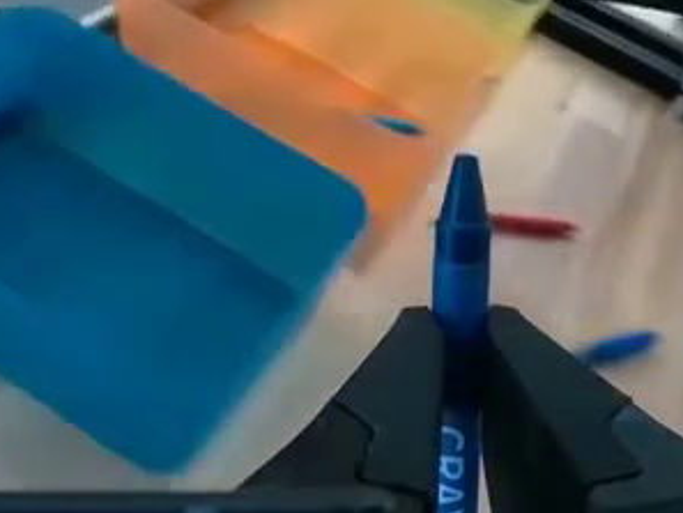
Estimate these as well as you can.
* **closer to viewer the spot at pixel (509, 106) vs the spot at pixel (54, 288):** the spot at pixel (54, 288)
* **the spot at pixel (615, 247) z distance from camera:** 436 mm
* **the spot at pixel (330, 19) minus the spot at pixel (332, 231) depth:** 160 mm
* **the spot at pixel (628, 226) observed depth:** 452 mm
